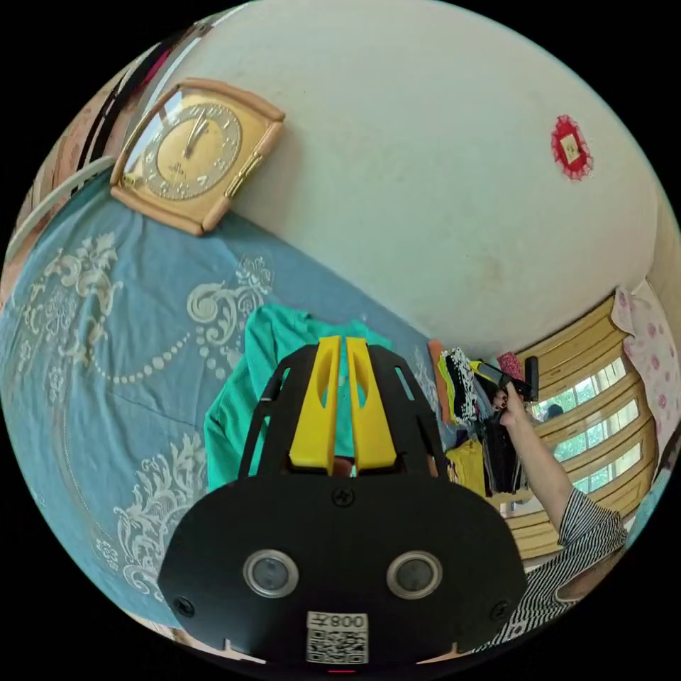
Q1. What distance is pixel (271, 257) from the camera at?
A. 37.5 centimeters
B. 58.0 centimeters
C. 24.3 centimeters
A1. B

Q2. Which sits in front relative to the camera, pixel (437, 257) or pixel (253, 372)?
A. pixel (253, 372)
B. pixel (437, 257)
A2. A

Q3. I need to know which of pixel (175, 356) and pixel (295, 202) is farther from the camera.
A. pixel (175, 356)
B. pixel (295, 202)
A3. B

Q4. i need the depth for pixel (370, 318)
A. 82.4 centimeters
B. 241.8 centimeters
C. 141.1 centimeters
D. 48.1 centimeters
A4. A

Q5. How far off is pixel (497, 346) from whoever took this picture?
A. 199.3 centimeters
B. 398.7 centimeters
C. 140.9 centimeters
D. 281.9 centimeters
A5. C

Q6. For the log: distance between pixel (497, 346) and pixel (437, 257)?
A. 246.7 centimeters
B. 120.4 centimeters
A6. B

